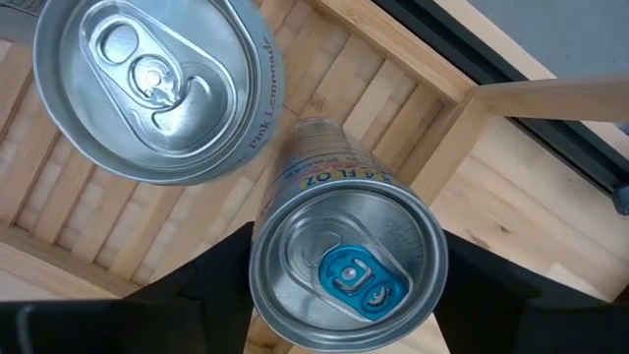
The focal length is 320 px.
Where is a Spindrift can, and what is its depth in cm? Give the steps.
Pixel: (348, 269)
Edge pixels: (268, 322), (397, 182)
Apparent size = √((397 - 268)² + (322 - 182)²) = 190 px
True size ≈ 4.9 cm
Distance from the camera = focal length · true size / apparent size = 320 · 4.9 / 190 = 8.3 cm
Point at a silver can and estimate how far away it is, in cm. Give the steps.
Pixel: (160, 77)
Edge pixels: (40, 91), (282, 91)
Apparent size = 282 - 40 = 242 px
True size ≈ 6.4 cm
Distance from the camera = focal length · true size / apparent size = 320 · 6.4 / 242 = 8.5 cm
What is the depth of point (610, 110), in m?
0.122
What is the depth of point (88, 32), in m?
0.079
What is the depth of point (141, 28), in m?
0.078
